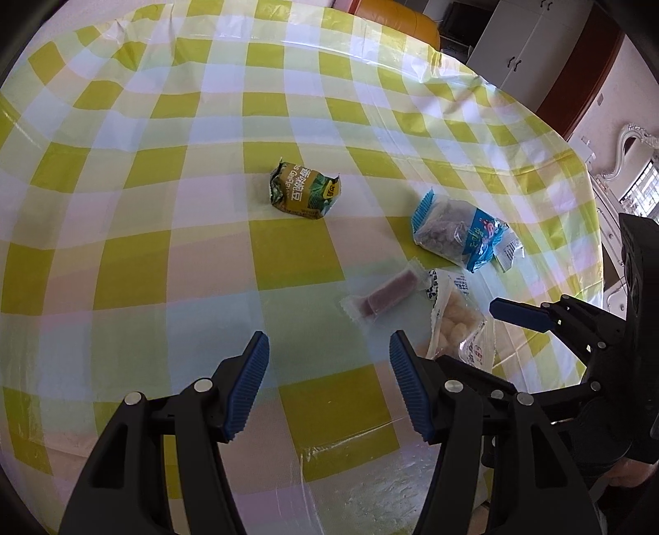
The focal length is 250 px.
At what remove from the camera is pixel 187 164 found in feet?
0.606

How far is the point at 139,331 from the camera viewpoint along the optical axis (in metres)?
0.111

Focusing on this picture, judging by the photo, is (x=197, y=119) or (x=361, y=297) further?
(x=197, y=119)

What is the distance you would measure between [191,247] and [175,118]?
0.187m

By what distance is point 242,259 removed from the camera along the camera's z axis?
0.503 ft

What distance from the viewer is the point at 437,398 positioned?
0.231ft

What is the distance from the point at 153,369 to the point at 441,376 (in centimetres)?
13.8

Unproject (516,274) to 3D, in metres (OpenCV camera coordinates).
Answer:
(0.213, 0.001, 0.235)

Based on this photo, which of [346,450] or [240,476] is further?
[346,450]

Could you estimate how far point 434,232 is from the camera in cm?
18.5

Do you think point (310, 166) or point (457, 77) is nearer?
point (310, 166)

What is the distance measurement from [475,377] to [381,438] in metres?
0.062

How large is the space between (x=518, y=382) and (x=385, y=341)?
5.48 inches

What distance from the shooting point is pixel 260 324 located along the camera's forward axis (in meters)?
0.136

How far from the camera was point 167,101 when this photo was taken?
0.675 ft

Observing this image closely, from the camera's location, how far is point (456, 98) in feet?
1.221

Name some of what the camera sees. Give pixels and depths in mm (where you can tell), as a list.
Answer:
- bench (398, 19)
- clear cashew packet (457, 325)
- blue cartoon bag (461, 232): 176 mm
- green wrapped snack (303, 191): 171 mm

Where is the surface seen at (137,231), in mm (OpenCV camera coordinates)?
(-138, -30, 141)
